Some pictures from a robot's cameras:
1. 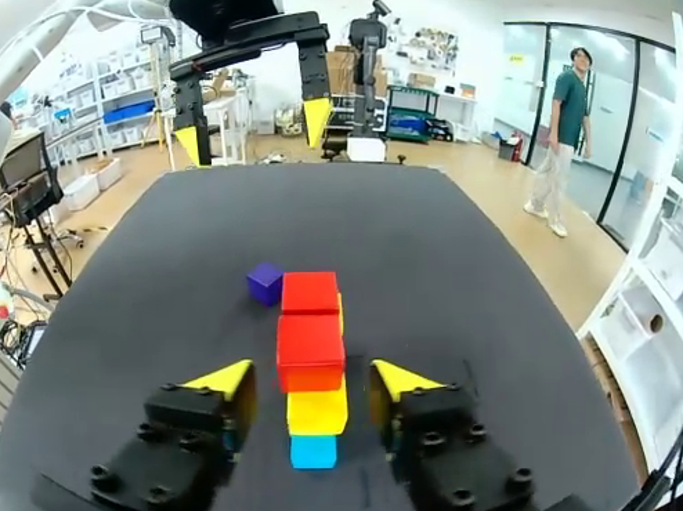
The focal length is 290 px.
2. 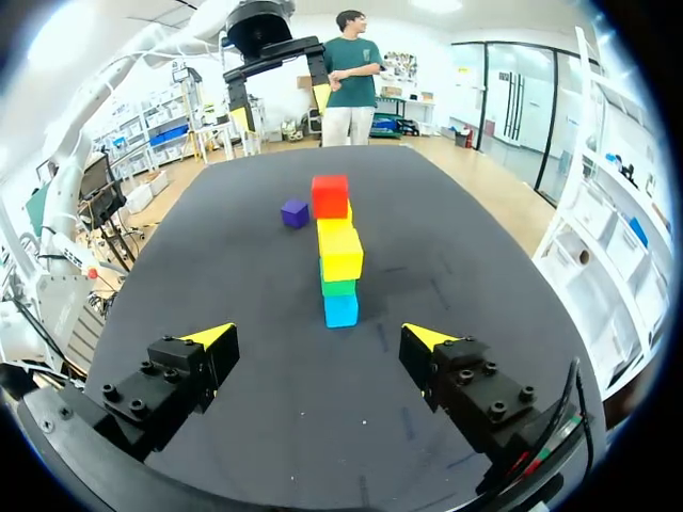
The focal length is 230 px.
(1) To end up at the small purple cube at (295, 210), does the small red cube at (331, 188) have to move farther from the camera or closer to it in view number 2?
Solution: farther
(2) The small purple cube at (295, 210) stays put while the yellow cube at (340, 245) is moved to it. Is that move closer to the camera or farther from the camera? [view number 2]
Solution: farther
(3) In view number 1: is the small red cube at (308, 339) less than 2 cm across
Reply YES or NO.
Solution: NO
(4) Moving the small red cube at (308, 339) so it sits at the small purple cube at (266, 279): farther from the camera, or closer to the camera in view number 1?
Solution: farther
